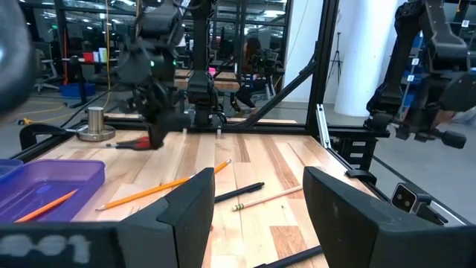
Q1. If the two objects switched spots, which would shift right in the camera's view, the black pen at (x=256, y=186) or the pencil at (x=48, y=207)?
A1. the pencil

Q2. Rotating the image by a full turn, which half holds the pencil at (x=48, y=207), left or right?
A2. left

